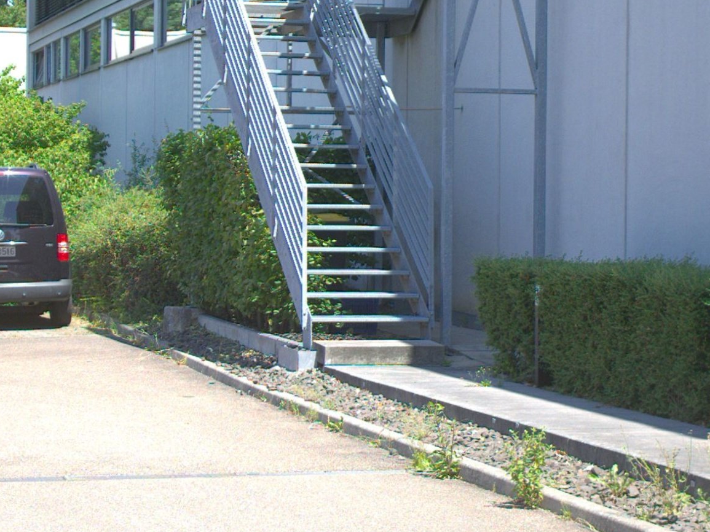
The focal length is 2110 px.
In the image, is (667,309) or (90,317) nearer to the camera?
(667,309)

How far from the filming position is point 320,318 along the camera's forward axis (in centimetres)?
1885

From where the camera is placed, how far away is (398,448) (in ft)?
43.9

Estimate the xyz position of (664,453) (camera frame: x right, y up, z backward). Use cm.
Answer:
(165, -99, -1133)

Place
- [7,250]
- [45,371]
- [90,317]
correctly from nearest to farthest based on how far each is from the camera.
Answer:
1. [45,371]
2. [7,250]
3. [90,317]

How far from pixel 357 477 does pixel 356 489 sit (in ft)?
2.39

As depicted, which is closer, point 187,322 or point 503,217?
point 503,217

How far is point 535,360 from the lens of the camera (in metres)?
15.7

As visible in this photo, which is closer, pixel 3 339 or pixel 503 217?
pixel 503 217

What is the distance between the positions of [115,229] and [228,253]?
5543mm

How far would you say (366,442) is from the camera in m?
13.8

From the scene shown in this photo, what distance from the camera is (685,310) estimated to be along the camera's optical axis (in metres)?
12.8

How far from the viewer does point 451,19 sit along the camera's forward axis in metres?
21.2

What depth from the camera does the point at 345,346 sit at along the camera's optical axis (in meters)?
16.8

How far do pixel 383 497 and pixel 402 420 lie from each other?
295 centimetres

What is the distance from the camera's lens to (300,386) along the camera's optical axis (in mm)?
16735

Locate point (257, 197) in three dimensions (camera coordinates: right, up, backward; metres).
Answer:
(-0.89, 0.62, -19.18)

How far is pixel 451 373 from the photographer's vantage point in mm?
16452

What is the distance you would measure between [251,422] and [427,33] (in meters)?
7.79

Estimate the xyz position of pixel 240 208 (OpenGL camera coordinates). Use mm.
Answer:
(-1063, 531, -19580)

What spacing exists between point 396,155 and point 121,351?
3.74m

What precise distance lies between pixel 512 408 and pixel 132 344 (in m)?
8.59

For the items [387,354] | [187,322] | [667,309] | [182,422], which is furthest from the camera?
[187,322]
